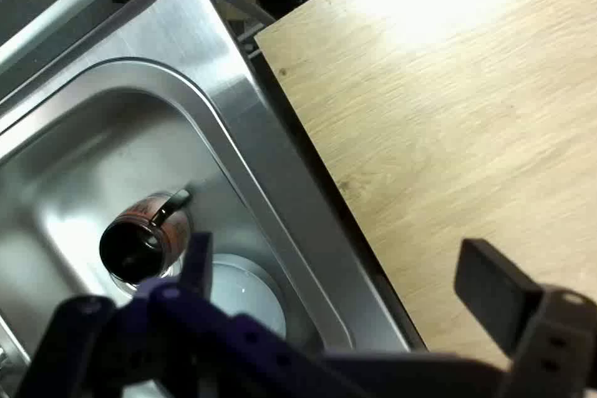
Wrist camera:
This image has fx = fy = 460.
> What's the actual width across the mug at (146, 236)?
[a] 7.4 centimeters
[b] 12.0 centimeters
b
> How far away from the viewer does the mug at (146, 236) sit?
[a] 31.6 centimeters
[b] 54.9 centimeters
b
